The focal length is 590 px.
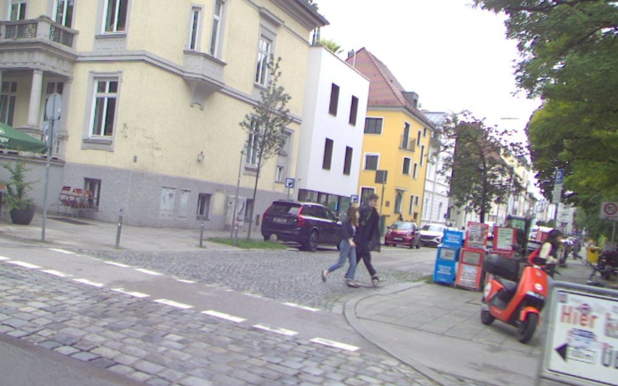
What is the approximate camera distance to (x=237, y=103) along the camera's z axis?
25.5 meters

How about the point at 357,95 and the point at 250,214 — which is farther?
the point at 357,95

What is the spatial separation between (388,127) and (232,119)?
25219mm

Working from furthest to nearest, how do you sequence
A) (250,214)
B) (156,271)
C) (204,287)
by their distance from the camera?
(250,214) → (156,271) → (204,287)

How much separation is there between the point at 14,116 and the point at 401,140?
32.8 m

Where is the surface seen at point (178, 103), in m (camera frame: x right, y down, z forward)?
(-4.91, -3.24, 21.70)

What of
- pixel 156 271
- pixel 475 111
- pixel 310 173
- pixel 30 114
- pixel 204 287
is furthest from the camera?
pixel 310 173

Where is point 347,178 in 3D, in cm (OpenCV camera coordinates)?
(236, -91, 3855)

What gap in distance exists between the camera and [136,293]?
763 centimetres

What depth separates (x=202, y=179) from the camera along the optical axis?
23586 mm

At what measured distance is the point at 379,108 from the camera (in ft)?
160

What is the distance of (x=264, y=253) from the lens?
16.8m

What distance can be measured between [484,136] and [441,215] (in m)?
47.9

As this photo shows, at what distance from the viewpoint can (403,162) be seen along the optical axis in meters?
48.8

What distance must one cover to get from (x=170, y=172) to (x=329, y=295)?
1278 centimetres

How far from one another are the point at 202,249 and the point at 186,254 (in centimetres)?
158

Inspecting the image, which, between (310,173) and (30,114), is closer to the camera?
(30,114)

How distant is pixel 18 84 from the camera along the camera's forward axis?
22.3 metres

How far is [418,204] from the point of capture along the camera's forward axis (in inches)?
2190

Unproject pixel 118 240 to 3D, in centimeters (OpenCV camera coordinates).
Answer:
(-480, 116, 1432)

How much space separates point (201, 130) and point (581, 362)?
64.2 ft

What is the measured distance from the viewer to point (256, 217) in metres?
27.8

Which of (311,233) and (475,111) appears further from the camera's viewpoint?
(311,233)
